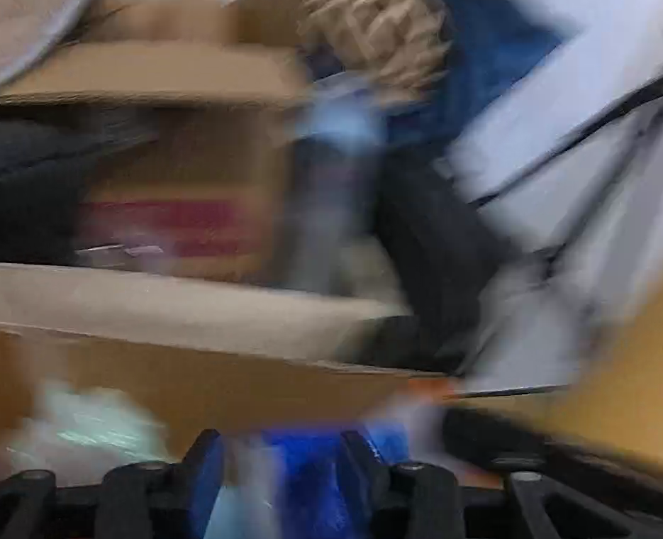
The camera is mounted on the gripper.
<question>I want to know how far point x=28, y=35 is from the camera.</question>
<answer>10.7 in, roughly.</answer>
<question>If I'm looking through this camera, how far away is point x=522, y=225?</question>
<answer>Depth: 47.3 in.</answer>
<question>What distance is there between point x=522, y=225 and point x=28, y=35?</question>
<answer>That's roughly 44.5 in.</answer>
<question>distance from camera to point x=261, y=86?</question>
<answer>About 12.1 in from the camera.</answer>
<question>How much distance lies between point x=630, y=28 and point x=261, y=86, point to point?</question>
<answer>That's roughly 41.6 in.</answer>
